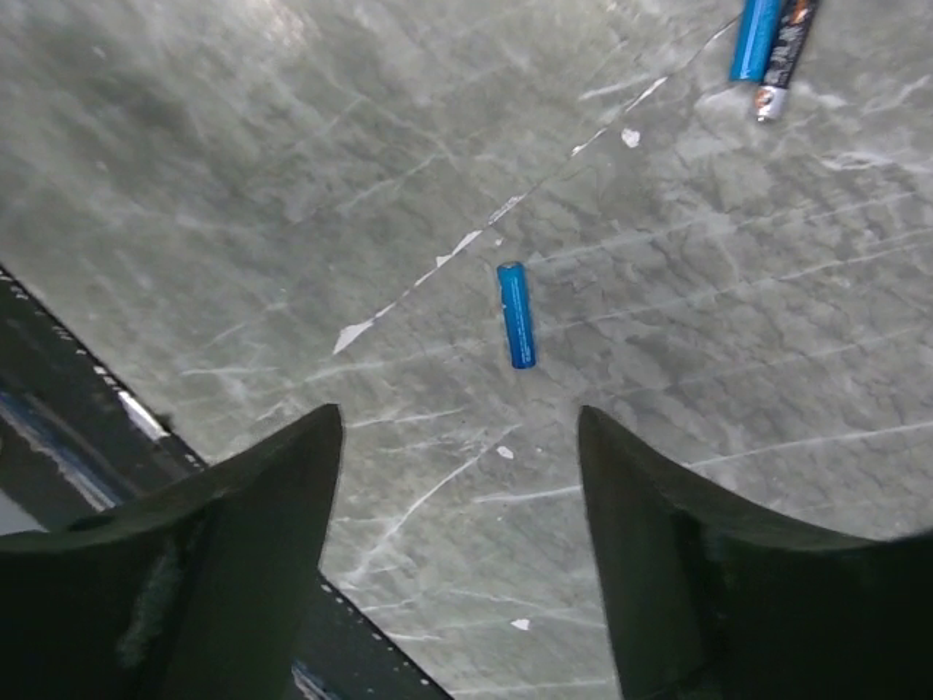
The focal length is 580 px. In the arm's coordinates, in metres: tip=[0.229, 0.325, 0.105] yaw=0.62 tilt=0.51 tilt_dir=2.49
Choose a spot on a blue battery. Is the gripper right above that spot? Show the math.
Blue battery: at (516, 305)
Going straight down, the gripper lands at: (502, 311)
Error right in the image ≈ 0.005 m
Error up in the image ≈ 0.003 m
Image right, in the arm's axes = (cos(yaw), sin(yaw)) = (cos(0.62), sin(0.62)) = (0.814, 0.581)
Image up, in the arm's axes = (-sin(yaw), cos(yaw)) = (-0.581, 0.814)
Move = error right * image right + error up * image up = 0.005 * (0.814, 0.581) + 0.003 * (-0.581, 0.814) = (0.002, 0.005) m
Goal = tip + move = (0.229, 0.325) + (0.002, 0.005) = (0.231, 0.330) m
Distance to move = sqrt(0.002^2 + 0.005^2) = 0.005 m
Lined up (within 0.02 m)? 0.005 < 0.02, so yes
